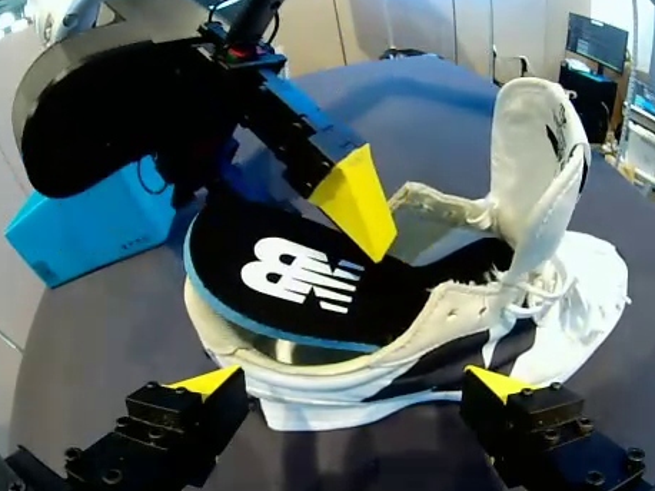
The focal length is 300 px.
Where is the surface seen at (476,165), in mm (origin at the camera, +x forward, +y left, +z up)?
(334, -183, 102)

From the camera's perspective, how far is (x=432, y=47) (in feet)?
5.571

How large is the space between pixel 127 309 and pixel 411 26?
2191 mm

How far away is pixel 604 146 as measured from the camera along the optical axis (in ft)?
5.107

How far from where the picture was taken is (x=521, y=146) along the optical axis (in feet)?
0.345

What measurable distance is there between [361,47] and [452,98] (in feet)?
5.809

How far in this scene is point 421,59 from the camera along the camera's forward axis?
76.2 cm

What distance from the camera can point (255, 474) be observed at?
6.14 inches

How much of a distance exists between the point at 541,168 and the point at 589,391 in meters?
0.171

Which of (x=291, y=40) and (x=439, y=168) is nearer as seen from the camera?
(x=439, y=168)

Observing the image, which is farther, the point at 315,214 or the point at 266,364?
the point at 315,214

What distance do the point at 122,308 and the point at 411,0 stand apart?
7.266 ft

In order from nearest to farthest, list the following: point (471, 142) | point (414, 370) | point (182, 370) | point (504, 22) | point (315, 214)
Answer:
point (414, 370) → point (182, 370) → point (315, 214) → point (471, 142) → point (504, 22)

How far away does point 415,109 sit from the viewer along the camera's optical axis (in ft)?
1.575

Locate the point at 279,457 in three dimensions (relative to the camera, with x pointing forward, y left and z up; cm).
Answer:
(16.3, 3.5, -13.9)

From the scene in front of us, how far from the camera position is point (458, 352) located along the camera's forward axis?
11.4 centimetres

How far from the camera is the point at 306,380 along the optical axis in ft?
0.394

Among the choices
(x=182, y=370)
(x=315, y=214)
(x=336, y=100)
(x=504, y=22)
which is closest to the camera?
(x=182, y=370)

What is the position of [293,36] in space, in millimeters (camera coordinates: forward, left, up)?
(1804, 278, 1507)

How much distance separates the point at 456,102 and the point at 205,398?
0.585 m

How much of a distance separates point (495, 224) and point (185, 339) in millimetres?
260

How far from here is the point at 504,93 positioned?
99mm

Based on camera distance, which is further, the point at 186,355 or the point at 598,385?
the point at 186,355
